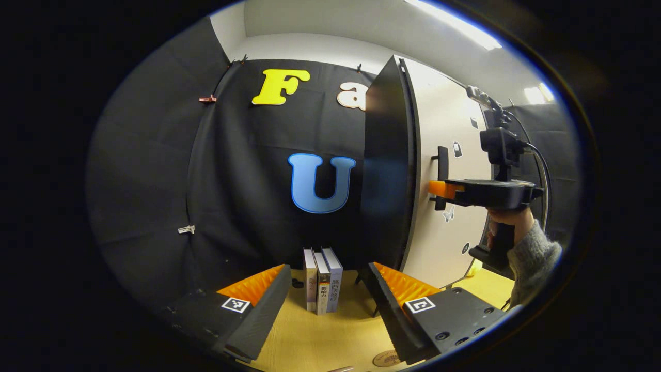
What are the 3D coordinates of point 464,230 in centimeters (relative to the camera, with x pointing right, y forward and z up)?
(40.7, 35.9, -14.2)

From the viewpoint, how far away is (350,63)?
0.806 metres

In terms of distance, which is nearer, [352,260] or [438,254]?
[438,254]

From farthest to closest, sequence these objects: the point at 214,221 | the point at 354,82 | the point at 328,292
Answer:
the point at 354,82 > the point at 214,221 > the point at 328,292

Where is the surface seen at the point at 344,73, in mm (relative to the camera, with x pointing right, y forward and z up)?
(93, 785, 805)

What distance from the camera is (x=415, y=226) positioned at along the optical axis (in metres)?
0.323

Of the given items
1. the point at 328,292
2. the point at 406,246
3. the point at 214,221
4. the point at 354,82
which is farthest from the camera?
the point at 354,82

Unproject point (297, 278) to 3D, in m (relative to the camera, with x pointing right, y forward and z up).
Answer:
(-0.148, 0.651, -0.474)

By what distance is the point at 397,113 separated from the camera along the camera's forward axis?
14.23 inches

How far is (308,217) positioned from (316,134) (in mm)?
449

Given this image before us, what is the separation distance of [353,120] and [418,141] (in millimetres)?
573

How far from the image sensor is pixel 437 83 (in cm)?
32.2

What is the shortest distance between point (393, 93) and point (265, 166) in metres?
0.601

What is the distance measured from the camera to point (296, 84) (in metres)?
0.705

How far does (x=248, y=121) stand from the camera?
2.147 ft

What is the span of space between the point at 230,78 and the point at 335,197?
958mm

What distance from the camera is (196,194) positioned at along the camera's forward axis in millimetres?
605

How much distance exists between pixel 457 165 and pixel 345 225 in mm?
592

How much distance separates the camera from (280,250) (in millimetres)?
726

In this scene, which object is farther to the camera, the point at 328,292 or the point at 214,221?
the point at 214,221

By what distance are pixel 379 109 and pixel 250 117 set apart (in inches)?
22.72

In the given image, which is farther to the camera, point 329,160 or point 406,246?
point 329,160

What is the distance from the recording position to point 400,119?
0.348m
